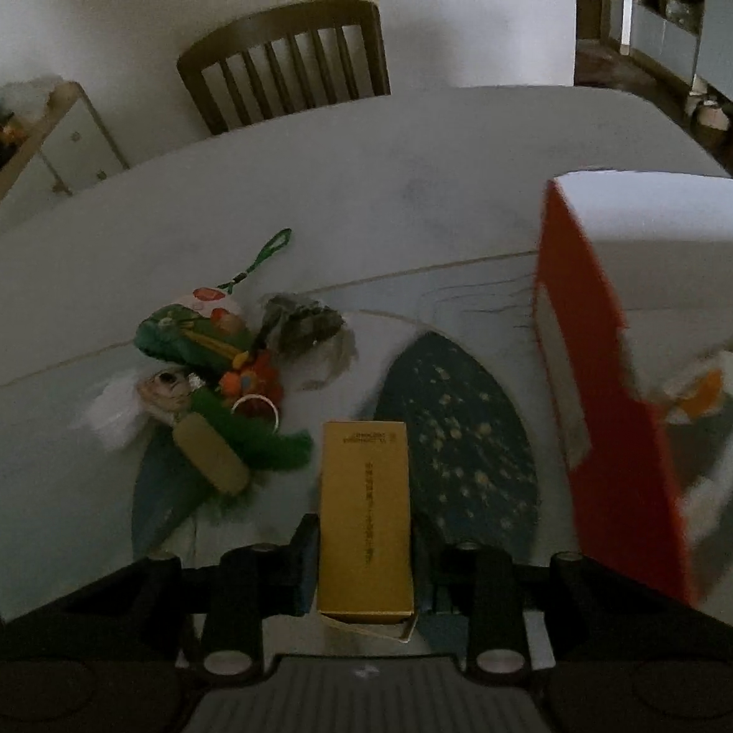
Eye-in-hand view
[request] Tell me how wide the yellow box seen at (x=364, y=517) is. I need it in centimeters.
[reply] 2.4cm
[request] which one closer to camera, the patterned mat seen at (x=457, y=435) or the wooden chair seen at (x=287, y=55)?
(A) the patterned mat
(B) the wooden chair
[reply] (A)
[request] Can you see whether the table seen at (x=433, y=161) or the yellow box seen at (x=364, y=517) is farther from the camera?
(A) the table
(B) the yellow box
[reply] (A)
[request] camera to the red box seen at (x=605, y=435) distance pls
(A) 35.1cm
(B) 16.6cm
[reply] (B)
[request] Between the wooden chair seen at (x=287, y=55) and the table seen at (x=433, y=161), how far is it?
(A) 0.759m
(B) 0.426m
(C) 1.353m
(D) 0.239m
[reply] (A)
